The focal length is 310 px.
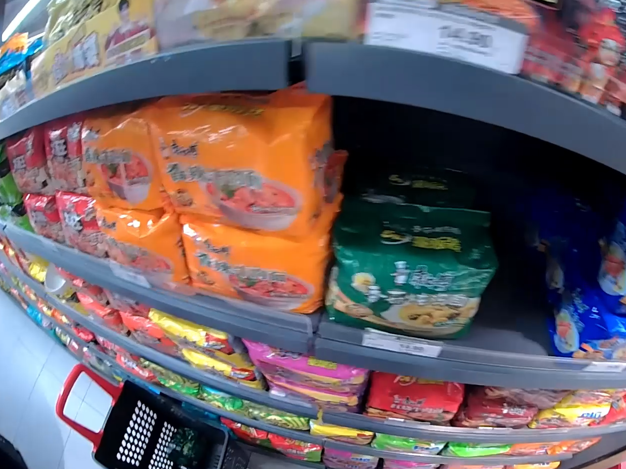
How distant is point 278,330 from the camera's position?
0.42 metres

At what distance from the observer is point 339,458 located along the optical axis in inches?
37.42

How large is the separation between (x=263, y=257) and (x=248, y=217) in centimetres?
6.2

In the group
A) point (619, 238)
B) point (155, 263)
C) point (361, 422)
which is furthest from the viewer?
point (361, 422)

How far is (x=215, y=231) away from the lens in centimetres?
37.9

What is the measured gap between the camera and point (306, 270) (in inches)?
14.96

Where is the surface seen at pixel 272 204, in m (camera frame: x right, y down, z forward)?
(-0.041, -0.030, 0.306)

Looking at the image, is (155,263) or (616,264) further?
(155,263)

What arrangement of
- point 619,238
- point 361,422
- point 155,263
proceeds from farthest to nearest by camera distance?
point 361,422
point 155,263
point 619,238

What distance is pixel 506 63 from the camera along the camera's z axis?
0.478ft

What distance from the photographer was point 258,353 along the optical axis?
453 millimetres

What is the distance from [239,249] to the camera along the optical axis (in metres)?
0.38

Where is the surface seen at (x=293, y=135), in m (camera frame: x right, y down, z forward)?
(-0.018, -0.084, 0.252)

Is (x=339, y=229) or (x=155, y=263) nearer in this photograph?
(x=339, y=229)

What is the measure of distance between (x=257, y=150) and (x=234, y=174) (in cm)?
4.7

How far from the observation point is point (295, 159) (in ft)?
0.88

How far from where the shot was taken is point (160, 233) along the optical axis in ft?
1.26

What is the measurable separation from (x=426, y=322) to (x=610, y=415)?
2.402 feet

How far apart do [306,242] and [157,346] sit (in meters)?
0.61

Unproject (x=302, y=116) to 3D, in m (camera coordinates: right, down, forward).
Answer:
(-0.012, -0.102, 0.254)

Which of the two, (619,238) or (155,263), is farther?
(155,263)

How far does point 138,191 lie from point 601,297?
0.64 meters

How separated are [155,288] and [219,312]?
5.21 inches
